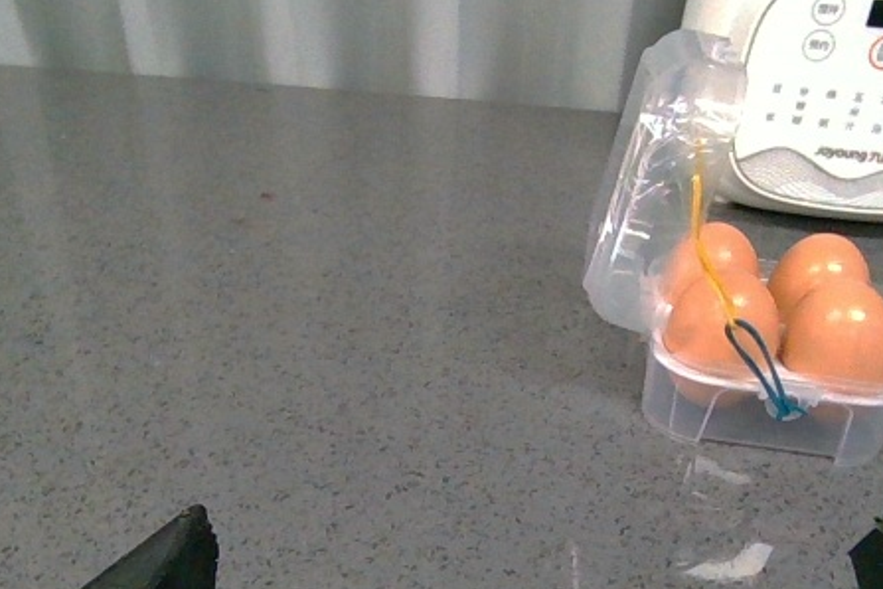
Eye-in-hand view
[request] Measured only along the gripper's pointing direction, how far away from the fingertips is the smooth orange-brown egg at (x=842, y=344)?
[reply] 6.8 inches.
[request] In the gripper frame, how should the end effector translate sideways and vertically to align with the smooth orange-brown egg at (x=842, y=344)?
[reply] 5.0 inches right / 2.5 inches down.
